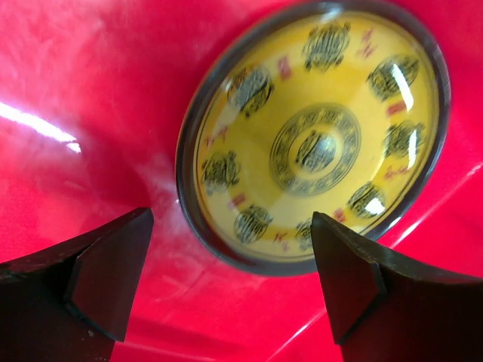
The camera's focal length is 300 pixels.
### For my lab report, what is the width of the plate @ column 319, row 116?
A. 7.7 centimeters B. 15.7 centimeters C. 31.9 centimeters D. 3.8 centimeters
B. 15.7 centimeters

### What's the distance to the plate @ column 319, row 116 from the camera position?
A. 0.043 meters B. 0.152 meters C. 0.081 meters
B. 0.152 meters

